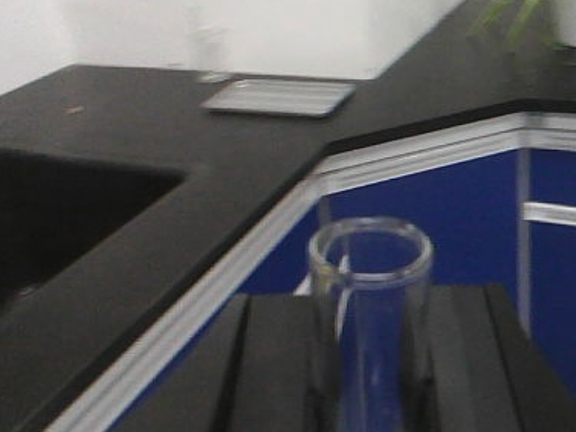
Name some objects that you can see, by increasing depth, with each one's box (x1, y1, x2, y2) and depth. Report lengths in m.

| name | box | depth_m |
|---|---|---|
| blue cabinet | [240, 209, 318, 293] | 1.098 |
| blue cabinet | [328, 151, 518, 298] | 1.305 |
| silver metal tray | [202, 78, 356, 116] | 1.320 |
| white object | [188, 6, 229, 82] | 1.421 |

